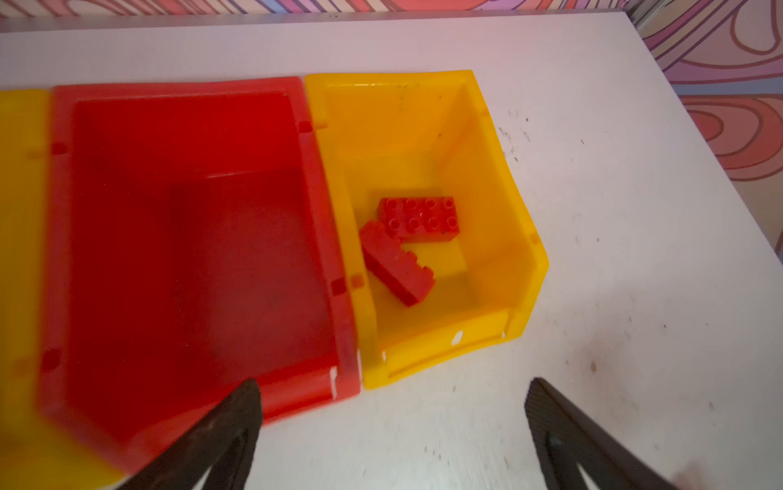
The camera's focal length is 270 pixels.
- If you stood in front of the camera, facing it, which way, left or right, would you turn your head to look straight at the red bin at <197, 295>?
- Right.
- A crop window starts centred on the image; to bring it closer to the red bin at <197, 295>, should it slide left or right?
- Left.
